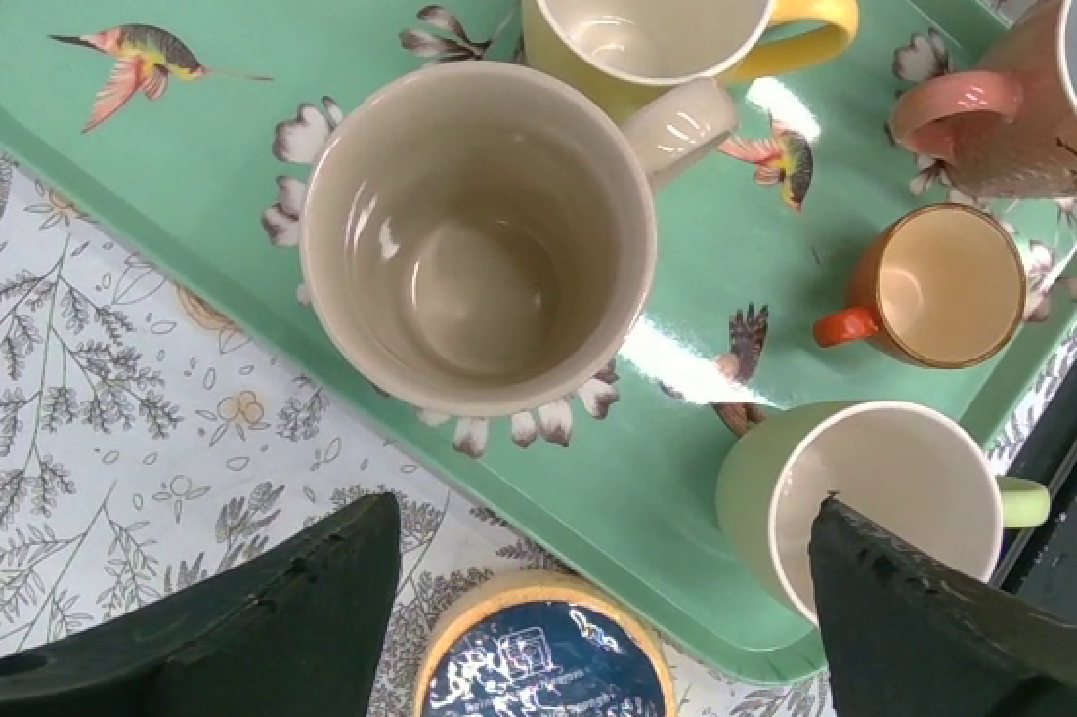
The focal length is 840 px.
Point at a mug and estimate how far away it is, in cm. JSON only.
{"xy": [477, 206], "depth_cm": 32.4}
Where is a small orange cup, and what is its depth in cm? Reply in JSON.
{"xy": [939, 280], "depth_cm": 33.3}
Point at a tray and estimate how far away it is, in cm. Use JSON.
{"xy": [335, 10], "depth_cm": 34.7}
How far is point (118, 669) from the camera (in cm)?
7.3
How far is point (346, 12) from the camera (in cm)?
34.7
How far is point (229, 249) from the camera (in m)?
0.341
